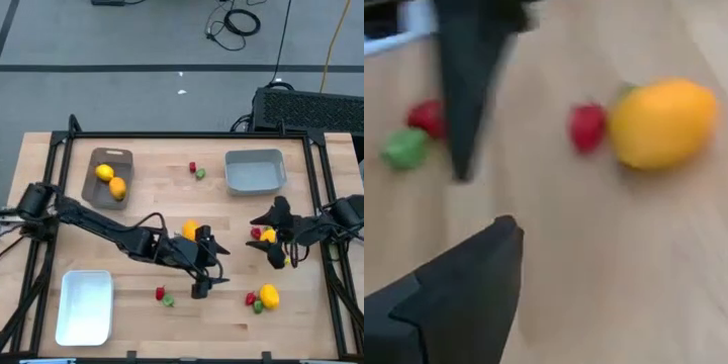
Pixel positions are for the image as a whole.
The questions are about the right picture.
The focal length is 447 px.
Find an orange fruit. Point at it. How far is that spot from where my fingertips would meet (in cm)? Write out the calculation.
Where the fingertips would meet: pixel (652, 236), depth ≈ 10.9 cm
Orange fruit: pixel (664, 124), depth ≈ 28.9 cm
Ahead = object depth - fingertip depth = 28.9 - 10.9 = 18.0 cm
Right of the fingertips ≈ 2.5 cm
Down from the fingertips ≈ -4.2 cm
Total distance = sqrt(ahead^2 + right^2 + down^2) = sqrt(18.0^2 + 2.5^2 + (-4.2)^2) = 18.7 cm
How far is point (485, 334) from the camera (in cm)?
7.9
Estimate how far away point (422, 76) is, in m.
0.440
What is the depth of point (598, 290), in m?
0.280
